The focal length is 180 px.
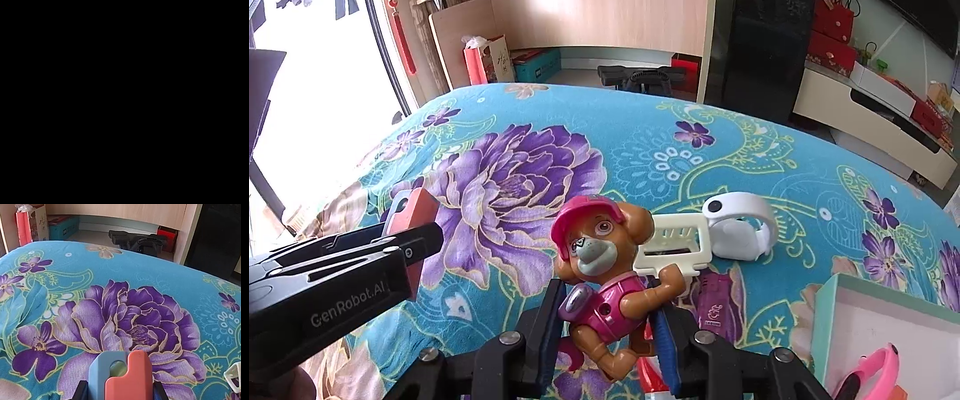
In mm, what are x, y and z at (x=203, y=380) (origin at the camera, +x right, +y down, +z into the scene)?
(97, 86, 179)

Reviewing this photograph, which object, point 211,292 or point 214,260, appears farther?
point 214,260

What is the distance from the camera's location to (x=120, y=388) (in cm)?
9.7

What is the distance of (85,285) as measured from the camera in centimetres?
27.7

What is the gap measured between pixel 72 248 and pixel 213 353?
12.94 inches

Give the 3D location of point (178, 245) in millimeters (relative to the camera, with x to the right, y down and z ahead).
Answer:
(381, -389, 1121)

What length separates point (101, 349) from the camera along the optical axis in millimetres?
196

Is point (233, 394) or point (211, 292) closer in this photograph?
point (233, 394)

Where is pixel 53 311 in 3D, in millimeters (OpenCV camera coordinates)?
(-89, 11, 230)

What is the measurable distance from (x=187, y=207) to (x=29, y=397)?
1251 millimetres

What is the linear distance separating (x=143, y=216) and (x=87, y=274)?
1142 mm

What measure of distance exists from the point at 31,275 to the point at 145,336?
0.223 meters

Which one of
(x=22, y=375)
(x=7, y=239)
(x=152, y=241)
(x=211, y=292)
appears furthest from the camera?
(x=7, y=239)

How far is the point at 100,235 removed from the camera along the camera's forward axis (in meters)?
1.501

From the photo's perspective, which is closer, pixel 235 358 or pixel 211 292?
pixel 235 358

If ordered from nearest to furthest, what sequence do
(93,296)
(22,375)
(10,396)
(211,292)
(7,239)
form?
(10,396), (22,375), (93,296), (211,292), (7,239)

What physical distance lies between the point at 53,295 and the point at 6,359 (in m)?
0.117

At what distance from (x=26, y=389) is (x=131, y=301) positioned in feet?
0.592

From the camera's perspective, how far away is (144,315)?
24.3cm

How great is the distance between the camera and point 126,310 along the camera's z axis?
9.68 inches

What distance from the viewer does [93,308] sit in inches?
9.53

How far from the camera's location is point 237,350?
21.4 cm

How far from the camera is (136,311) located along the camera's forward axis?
24.7 centimetres
